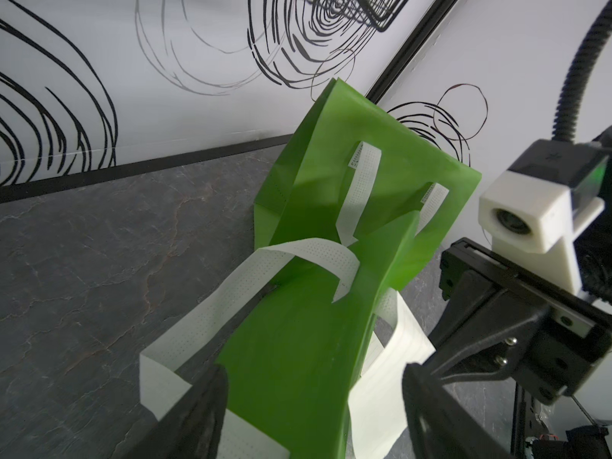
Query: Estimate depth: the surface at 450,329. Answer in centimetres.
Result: 15.8 centimetres.
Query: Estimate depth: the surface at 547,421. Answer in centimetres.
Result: 55.5 centimetres.
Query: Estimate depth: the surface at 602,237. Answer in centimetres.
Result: 17.0 centimetres.
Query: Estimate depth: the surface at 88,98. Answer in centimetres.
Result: 29.0 centimetres.
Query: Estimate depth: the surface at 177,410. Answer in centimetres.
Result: 7.3 centimetres.
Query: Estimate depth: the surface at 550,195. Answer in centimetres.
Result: 11.4 centimetres.
